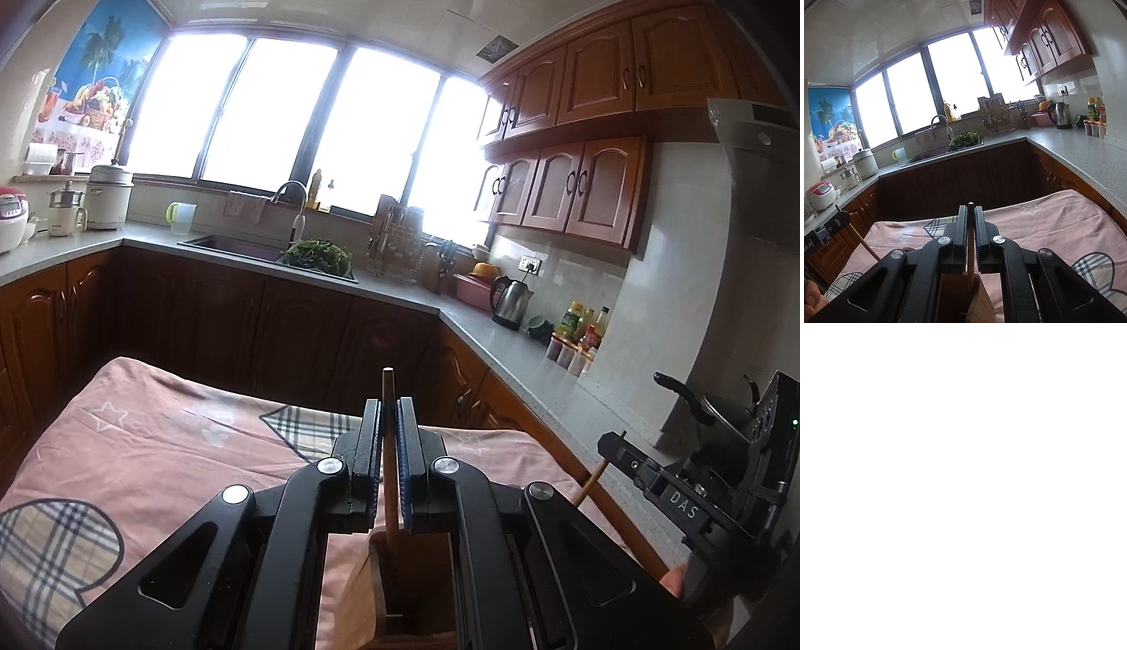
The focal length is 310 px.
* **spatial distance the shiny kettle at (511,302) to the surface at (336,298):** 80 cm
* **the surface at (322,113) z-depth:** 154 cm
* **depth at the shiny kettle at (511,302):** 136 cm
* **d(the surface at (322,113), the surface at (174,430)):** 190 cm
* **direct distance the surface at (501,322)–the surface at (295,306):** 93 cm
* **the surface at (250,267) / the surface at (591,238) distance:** 123 cm
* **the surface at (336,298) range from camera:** 119 cm
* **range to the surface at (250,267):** 108 cm
